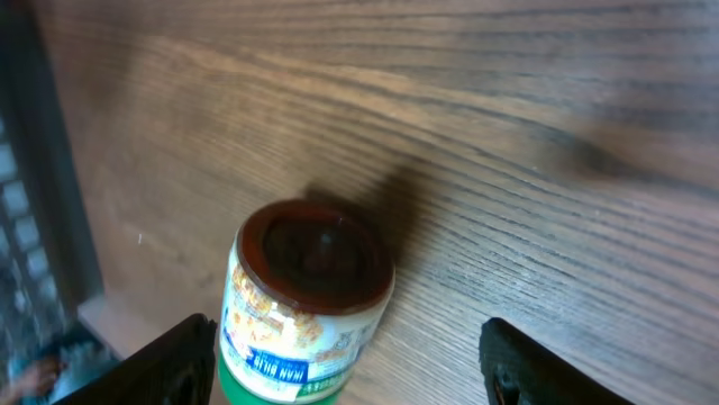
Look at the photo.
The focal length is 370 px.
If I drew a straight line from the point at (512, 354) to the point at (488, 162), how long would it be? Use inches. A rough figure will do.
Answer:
Around 3 inches.
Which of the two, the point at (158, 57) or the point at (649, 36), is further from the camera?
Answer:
The point at (158, 57).
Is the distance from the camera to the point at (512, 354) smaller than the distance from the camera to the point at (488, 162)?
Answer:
Yes.
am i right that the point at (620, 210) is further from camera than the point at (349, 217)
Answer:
No.
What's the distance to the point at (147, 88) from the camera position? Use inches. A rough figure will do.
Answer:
Around 9 inches.
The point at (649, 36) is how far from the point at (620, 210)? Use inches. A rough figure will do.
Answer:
Around 2 inches.
